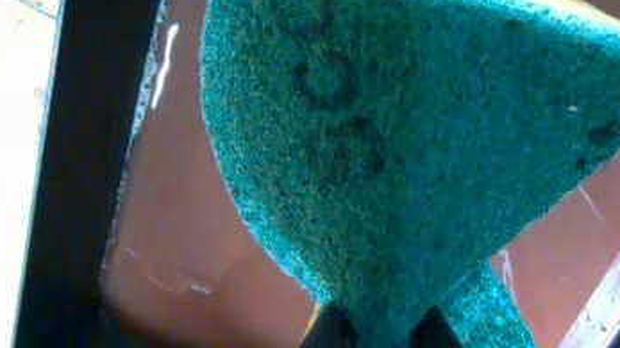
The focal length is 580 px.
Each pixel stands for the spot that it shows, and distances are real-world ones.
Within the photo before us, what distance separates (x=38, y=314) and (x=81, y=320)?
2.7 centimetres

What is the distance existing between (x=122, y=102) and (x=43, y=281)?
58 millimetres

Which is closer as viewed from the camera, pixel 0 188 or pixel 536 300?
pixel 536 300

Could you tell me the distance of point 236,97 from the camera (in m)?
0.088

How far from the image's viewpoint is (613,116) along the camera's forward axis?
0.241 feet

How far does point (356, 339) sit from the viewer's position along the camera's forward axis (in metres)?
0.087

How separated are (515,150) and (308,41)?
3.2 cm

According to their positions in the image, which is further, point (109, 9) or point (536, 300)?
point (536, 300)

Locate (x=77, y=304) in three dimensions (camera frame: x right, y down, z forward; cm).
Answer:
(-7.8, 4.4, 21.1)

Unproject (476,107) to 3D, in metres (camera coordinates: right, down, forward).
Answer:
(0.022, -0.009, 0.074)

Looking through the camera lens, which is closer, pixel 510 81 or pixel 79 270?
pixel 510 81

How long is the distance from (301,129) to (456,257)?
0.094 ft

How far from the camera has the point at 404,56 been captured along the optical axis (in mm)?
73

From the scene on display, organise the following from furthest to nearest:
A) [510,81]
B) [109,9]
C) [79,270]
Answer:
[79,270] > [109,9] > [510,81]

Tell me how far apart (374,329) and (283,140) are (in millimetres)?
31

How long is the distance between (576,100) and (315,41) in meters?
0.036

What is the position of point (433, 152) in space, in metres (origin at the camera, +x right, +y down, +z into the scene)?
(0.017, -0.003, 0.077)

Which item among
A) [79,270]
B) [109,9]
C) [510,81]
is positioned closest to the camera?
[510,81]

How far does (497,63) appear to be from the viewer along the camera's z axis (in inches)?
2.86

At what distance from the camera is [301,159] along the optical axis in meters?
0.084

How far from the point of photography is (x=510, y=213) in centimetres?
8.0

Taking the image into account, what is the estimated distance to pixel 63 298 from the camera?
7.92 inches

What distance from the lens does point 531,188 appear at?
78mm
